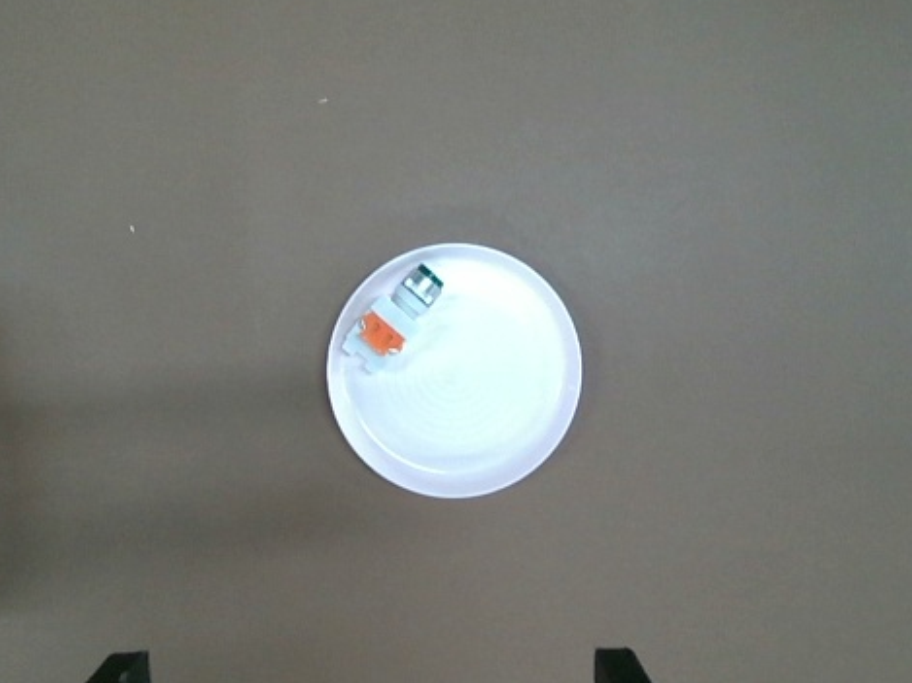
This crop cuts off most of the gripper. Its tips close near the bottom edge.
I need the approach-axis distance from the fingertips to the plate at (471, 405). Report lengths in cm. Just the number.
40.2
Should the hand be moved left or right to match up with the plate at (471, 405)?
right
